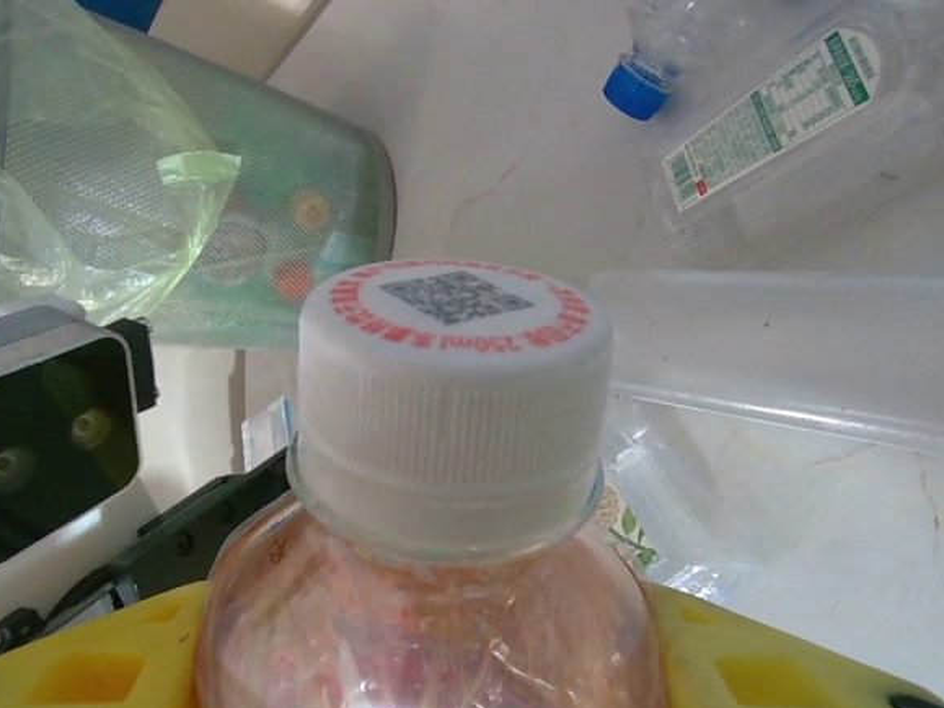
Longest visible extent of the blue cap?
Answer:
The length of the blue cap is about 3.0 cm.
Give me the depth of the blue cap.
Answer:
Along the camera's viewing axis, the blue cap is 31.4 cm out.
